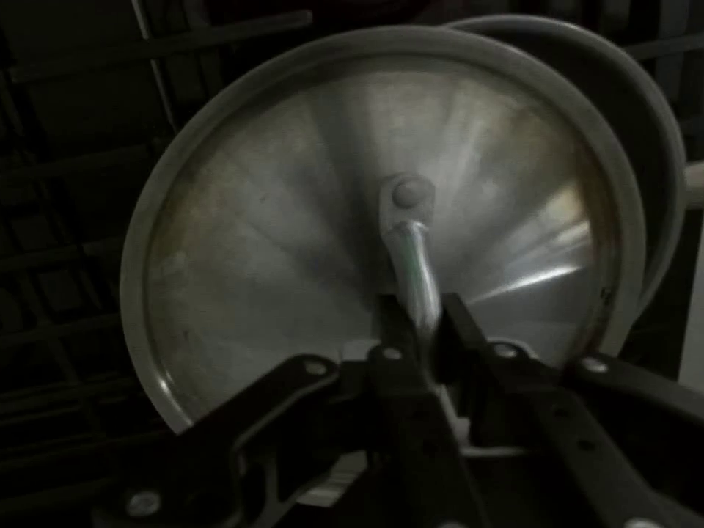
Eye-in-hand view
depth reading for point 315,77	17 cm
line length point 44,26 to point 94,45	3 cm
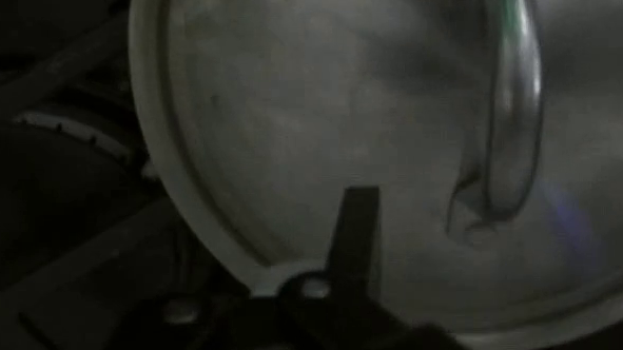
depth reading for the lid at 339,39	19 cm
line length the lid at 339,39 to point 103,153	13 cm
